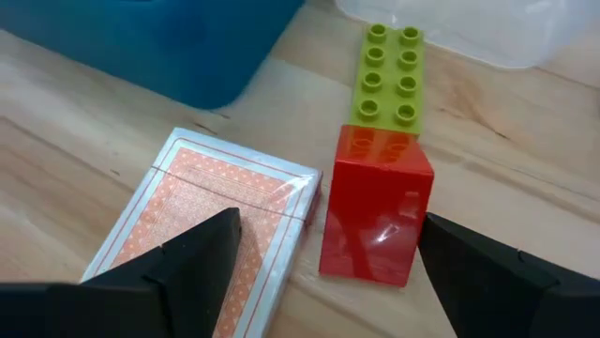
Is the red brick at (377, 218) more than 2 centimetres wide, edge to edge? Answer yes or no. yes
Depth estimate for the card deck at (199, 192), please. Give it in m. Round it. I'd say 0.12 metres.
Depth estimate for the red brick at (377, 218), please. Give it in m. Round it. Its depth is about 0.10 metres.
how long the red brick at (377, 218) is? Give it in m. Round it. I make the red brick at (377, 218) about 0.06 metres.
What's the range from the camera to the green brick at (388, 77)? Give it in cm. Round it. Around 15 centimetres.
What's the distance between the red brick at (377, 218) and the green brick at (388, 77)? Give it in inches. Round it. Roughly 3 inches.
